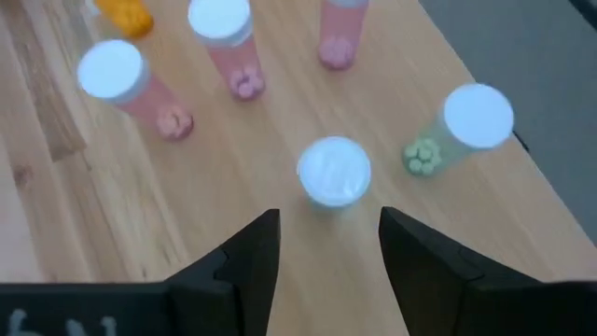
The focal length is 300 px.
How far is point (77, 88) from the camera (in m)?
0.352
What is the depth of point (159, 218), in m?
0.316
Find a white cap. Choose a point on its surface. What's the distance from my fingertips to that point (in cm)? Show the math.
Where the fingertips would meet: pixel (331, 220), depth ≈ 10.9 cm
White cap: pixel (334, 164), depth ≈ 11.0 cm
Forward = object depth - fingertip depth = 11.0 - 10.9 = 0.1 cm
Right of the fingertips ≈ 0.1 cm
Down from the fingertips ≈ -2.0 cm
Straight-line distance = √(forward² + right² + down²) = √(0.1² + 0.1² + (-2.0)²) = 2.0 cm
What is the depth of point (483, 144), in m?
0.111
